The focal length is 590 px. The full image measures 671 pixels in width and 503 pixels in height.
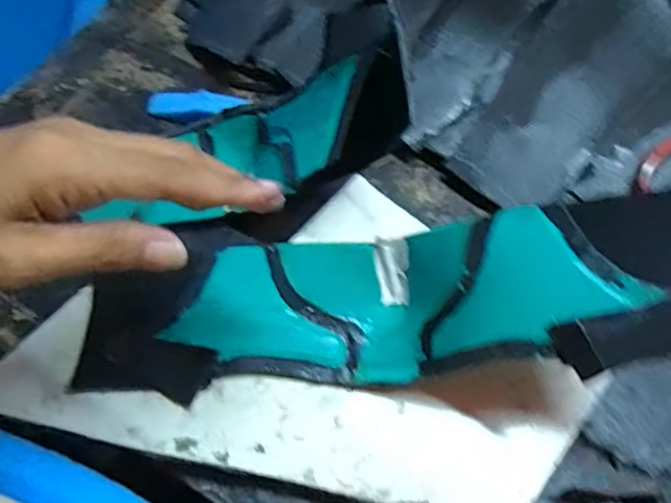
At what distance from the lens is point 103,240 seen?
8.93 inches

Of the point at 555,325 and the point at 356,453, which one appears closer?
the point at 555,325

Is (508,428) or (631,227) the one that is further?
(508,428)

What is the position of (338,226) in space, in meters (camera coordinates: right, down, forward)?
(0.003, -0.018, 0.423)

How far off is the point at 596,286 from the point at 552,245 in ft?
0.098

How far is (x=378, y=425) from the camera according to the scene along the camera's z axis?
1.163 feet

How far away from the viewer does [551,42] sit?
0.419 m

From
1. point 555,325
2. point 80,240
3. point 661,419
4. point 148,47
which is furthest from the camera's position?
point 148,47

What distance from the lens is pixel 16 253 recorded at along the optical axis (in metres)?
0.217

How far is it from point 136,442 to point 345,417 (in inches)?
4.86

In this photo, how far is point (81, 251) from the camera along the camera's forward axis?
22.4 cm

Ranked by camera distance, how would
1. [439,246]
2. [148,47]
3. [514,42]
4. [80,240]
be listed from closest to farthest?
[80,240]
[439,246]
[514,42]
[148,47]

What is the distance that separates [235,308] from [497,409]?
0.579ft

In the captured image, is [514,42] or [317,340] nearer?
[317,340]

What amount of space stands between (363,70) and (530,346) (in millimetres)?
177

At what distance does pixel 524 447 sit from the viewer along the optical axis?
1.160 ft

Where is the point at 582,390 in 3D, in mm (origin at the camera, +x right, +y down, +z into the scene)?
(154, 87, 359)

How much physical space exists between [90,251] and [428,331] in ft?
0.639

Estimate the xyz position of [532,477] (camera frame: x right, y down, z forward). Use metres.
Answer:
(0.118, 0.135, 0.345)

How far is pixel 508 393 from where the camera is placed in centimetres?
36.5

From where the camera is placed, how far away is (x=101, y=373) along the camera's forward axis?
0.368 meters

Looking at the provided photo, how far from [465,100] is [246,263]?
0.694ft

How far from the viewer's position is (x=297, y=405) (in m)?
0.360
